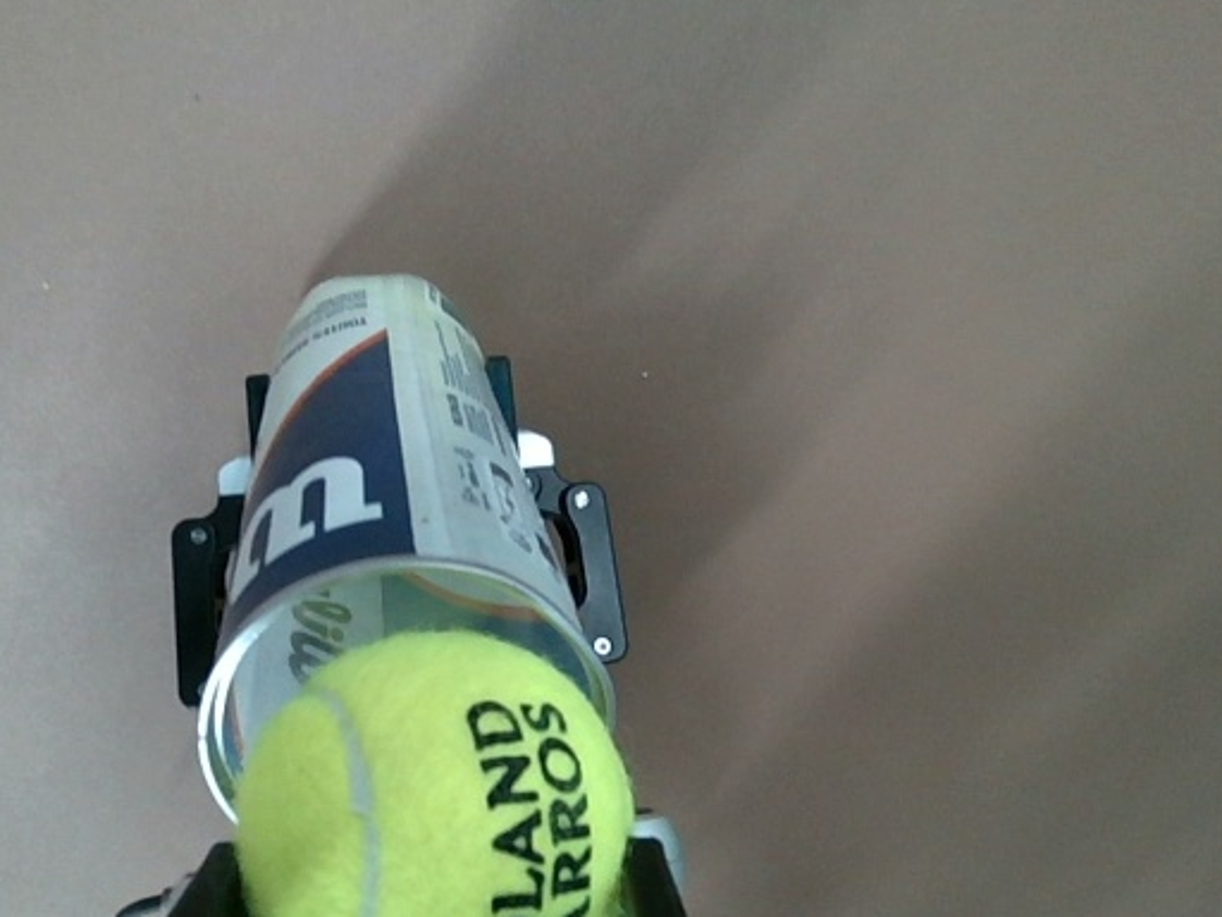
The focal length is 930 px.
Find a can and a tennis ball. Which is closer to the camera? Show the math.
Can: at (392, 519), depth ≈ 16.6 cm
Tennis ball: at (435, 805), depth ≈ 12.3 cm
Compare the depths: 12.3 < 16.6
Answer: tennis ball
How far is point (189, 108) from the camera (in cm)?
29.5
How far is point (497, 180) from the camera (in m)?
0.318
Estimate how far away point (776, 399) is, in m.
0.376
